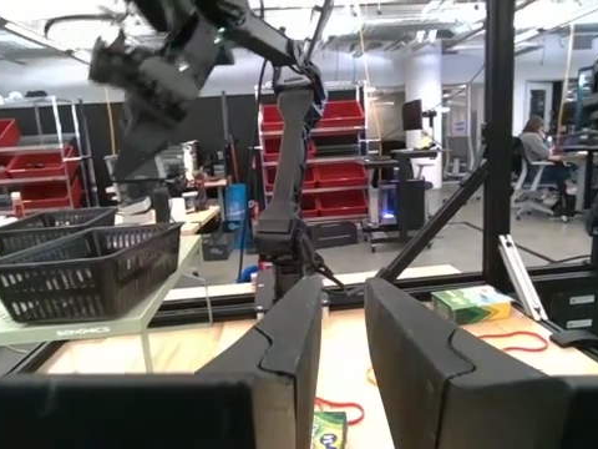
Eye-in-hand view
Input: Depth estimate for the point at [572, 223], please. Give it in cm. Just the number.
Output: 398
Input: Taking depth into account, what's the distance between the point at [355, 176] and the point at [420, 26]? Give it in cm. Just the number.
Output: 190
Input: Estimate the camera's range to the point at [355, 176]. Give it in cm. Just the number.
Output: 394
